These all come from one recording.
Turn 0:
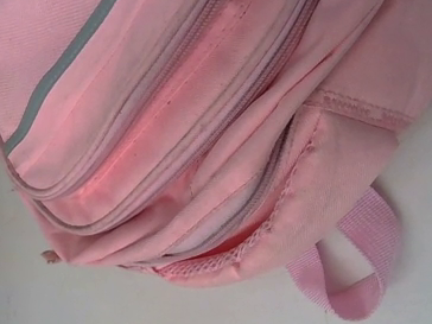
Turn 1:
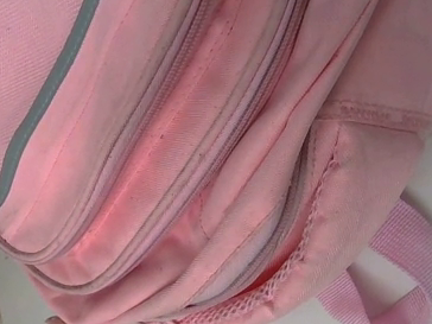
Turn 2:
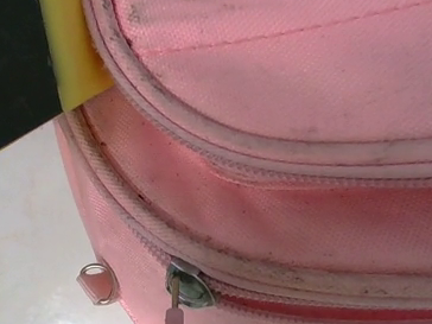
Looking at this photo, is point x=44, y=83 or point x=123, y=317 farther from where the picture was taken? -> Point x=123, y=317
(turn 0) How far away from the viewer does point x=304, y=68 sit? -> 17.7 cm
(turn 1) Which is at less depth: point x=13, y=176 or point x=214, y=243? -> Point x=214, y=243
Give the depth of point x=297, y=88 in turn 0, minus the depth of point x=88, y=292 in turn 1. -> -6.7 cm
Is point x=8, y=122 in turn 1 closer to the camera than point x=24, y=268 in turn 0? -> Yes
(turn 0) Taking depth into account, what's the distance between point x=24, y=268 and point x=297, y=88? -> 33.2 cm
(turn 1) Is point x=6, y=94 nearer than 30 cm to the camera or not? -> Yes
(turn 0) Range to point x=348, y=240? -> 23.6 cm
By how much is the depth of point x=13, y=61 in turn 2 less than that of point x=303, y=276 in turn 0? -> 16.6 cm
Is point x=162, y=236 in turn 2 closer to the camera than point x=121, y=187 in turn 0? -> Yes
